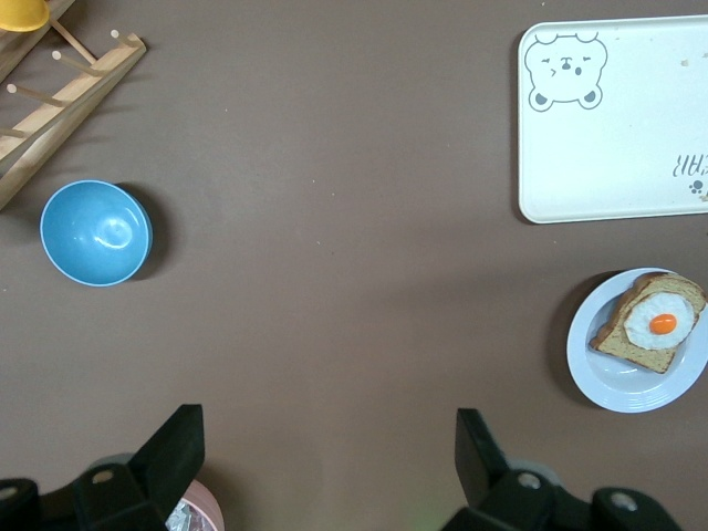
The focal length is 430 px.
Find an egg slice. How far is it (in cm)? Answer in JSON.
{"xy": [659, 321], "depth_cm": 59.3}
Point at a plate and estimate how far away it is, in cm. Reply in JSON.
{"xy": [621, 386], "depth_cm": 63.9}
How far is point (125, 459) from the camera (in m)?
0.118
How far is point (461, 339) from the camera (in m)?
0.641
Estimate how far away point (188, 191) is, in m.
0.589
